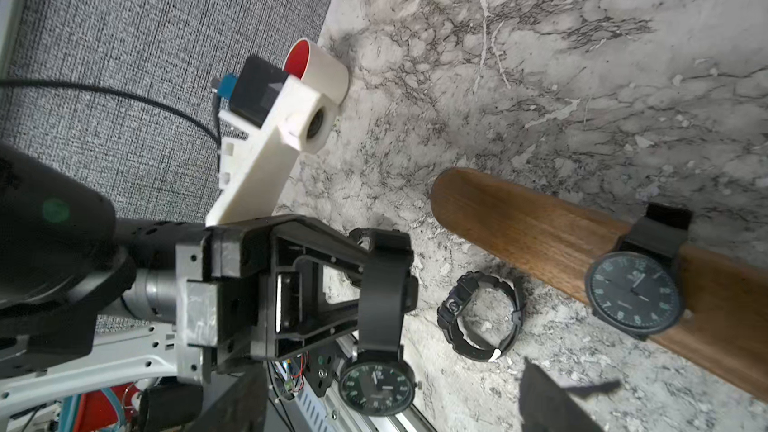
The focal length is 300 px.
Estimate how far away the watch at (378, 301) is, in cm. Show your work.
Physical size ≈ 10.4 cm
Opposite edges: (377, 416), (379, 229)
Size in the image = sqrt((379 - 377)^2 + (416 - 229)^2) = 187 px
Distance from the camera = focal length * physical size / size in the image = 300 * 10.4 / 187 = 16.7 cm
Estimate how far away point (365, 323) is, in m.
0.15
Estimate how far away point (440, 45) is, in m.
0.40
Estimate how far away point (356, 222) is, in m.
0.45
